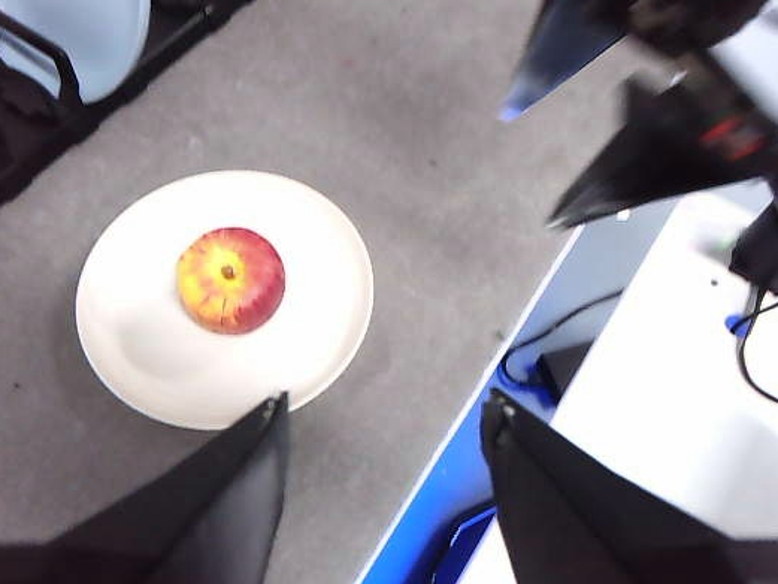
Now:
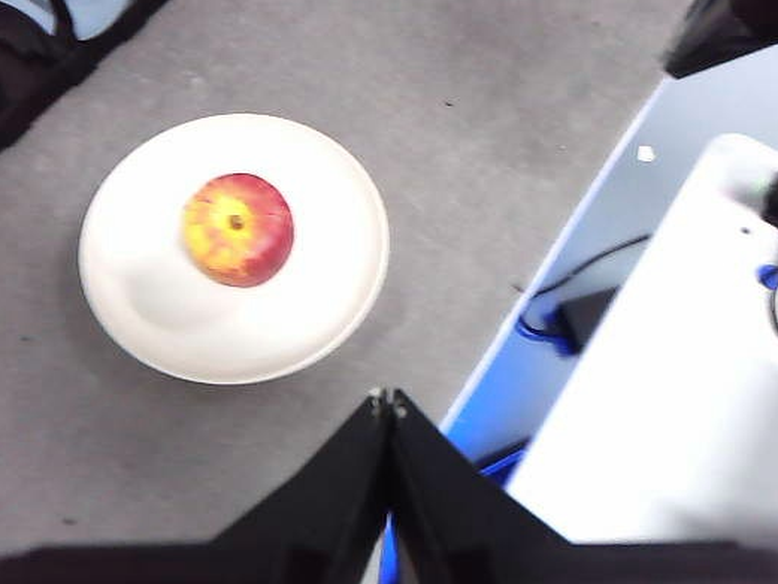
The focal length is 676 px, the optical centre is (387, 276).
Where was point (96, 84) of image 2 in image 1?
[97, 143]
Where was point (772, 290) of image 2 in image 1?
[741, 338]
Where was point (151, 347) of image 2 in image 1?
[141, 393]
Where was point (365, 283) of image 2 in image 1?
[352, 331]
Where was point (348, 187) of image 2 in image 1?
[337, 240]
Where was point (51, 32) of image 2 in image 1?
[56, 95]
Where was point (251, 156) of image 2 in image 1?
[245, 210]
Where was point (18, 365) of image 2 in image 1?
[9, 411]
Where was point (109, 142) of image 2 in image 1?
[108, 197]
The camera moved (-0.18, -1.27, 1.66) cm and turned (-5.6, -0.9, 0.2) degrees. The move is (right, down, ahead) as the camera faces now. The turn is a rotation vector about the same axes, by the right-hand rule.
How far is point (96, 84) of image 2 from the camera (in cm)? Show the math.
Same point in image 1: (97, 143)
Lens distortion: small
With the camera's turn undone = (97, 143) rotated by (5.6, 0.9, -0.2) degrees = (102, 75)
Shift in y = 75 - 84 = -9 px, too small to triangulate
Estimated depth ≈ 53.4 cm
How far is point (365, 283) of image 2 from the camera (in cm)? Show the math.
Same point in image 1: (352, 331)
Lens distortion: small
With the camera's turn undone = (352, 331) rotated by (5.6, 0.9, -0.2) degrees = (363, 265)
Shift in y = 265 - 283 = -18 px
Pixels from centre = 265 - 276 = -11 px
Depth = (focal length * move down - pixels from centre * move ahead) / shift = (676 * (-1.27) - (-11) * 1.66) / (-18) = (-858.52 - (-18.26)) / (-18) = -840.26 / (-18) = 46.7 cm
